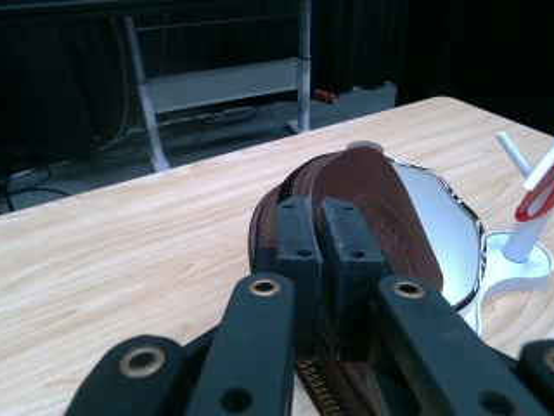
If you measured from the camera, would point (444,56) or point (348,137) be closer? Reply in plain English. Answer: Point (348,137) is in front.
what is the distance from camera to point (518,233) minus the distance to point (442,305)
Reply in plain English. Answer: Around 9.4 inches deeper.
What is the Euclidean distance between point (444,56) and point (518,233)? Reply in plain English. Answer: Roughly 47.7 inches.
